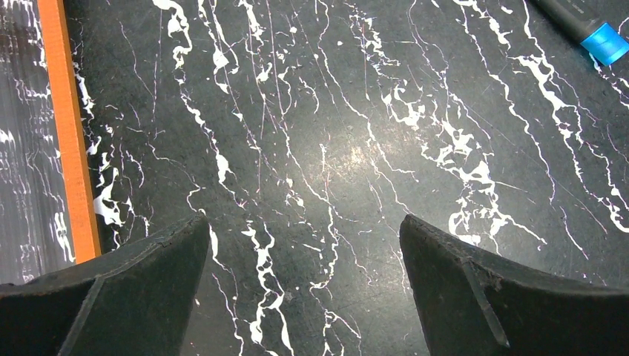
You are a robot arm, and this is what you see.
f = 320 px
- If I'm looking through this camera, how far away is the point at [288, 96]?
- 31.6cm.
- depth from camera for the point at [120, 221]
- 31.8cm.
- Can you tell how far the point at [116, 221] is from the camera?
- 31.8cm.
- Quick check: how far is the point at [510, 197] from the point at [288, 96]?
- 23.3cm.
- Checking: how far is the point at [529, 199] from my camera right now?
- 29.7cm.
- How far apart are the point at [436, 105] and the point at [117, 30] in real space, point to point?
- 33.5cm.
